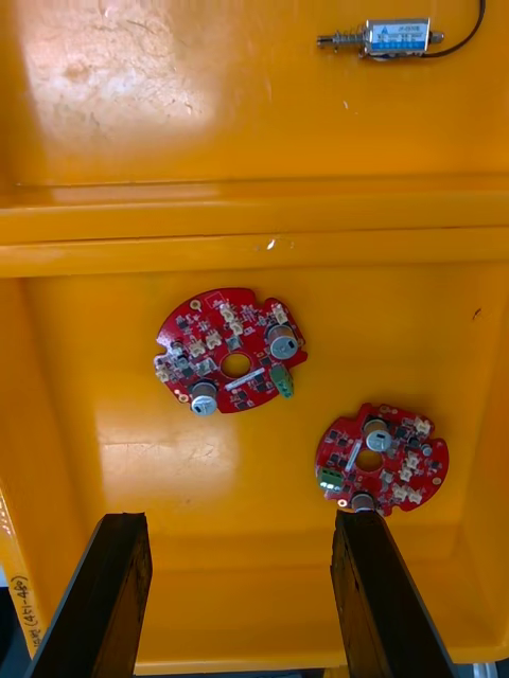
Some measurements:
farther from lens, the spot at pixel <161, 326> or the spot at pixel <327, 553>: the spot at pixel <327, 553>
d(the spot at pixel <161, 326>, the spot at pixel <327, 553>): 23.5 centimetres
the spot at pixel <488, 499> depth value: 29.2 centimetres
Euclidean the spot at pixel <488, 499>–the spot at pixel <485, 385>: 8.4 centimetres
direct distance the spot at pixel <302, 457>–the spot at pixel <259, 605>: 12.5 centimetres
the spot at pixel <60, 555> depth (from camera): 28.9 centimetres
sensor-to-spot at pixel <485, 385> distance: 28.3 centimetres
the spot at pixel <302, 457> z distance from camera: 30.3 centimetres
